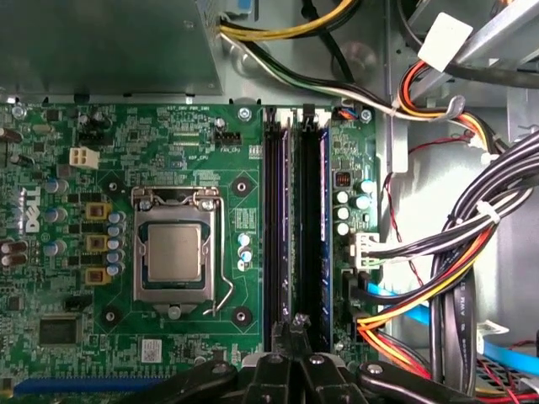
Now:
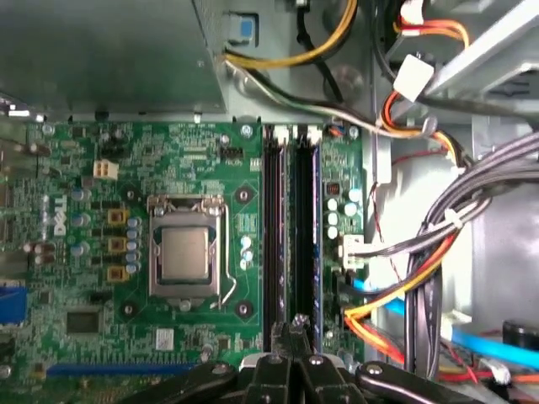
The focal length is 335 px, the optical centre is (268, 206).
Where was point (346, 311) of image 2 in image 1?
[360, 320]
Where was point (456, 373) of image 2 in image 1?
[494, 395]
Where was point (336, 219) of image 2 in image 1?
[347, 214]
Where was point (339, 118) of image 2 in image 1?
[350, 99]
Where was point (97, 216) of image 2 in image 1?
[75, 211]
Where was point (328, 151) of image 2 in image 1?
[338, 137]
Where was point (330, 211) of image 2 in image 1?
[340, 205]
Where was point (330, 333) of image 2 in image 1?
[340, 344]
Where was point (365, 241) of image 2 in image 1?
[381, 240]
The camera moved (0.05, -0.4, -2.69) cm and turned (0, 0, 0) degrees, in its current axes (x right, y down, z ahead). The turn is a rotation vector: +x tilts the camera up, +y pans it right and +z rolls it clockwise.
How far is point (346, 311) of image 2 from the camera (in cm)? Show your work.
In image 1: (360, 320)
Lens distortion: small
Without the rotation = (360, 320) rotated by (0, 0, 0) degrees = (360, 320)
Parallax in x = 360 - 346 = 14 px
Pixels from centre = 360 - 268 = 92 px
Depth = (focal length * move right - pixels from centre * move ahead) / parallax = (335 * 0.05 - 92 * (-2.69)) / 14 = (16.75 - (-247.48)) / 14 = 264.23 / 14 = 18.9 cm
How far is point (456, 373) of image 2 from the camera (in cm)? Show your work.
In image 1: (494, 395)
Lens distortion: small
Without the rotation = (494, 395) rotated by (0, 0, 0) degrees = (494, 395)
Parallax in x = 494 - 456 = 38 px
Pixels from centre = 494 - 268 = 226 px
Depth = (focal length * move right - pixels from centre * move ahead) / parallax = (335 * 0.05 - 226 * (-2.69)) / 38 = (16.75 - (-607.94)) / 38 = 624.69 / 38 = 16.4 cm
